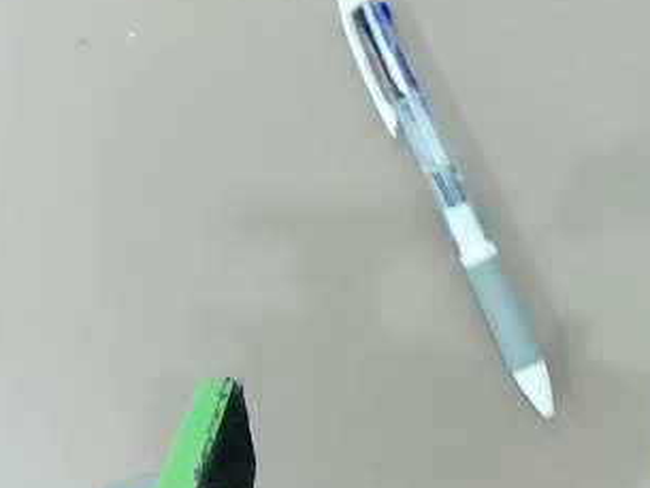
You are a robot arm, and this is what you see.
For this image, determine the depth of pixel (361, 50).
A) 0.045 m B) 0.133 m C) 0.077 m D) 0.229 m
D) 0.229 m
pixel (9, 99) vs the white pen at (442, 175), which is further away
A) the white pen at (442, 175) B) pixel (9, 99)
B) pixel (9, 99)
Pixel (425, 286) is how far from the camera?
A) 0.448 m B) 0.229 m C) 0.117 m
B) 0.229 m
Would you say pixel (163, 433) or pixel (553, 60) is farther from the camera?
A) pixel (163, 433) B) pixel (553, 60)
A) pixel (163, 433)
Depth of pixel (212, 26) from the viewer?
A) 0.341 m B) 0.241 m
B) 0.241 m
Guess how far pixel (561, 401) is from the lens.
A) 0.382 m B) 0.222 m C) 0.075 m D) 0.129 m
B) 0.222 m
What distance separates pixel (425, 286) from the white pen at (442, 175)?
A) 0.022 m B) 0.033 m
B) 0.033 m
